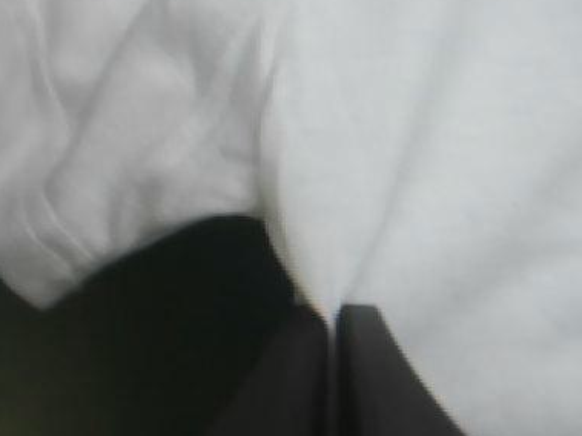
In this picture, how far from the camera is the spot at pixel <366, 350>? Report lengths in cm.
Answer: 10.0 centimetres.
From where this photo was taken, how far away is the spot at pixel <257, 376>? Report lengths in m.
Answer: 0.095 metres.
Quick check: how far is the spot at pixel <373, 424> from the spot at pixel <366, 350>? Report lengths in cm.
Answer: 1.7 centimetres.
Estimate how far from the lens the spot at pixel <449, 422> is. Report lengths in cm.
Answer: 8.4 centimetres.
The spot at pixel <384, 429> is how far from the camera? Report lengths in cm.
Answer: 8.3 centimetres.
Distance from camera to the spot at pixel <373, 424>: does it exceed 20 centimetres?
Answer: No.
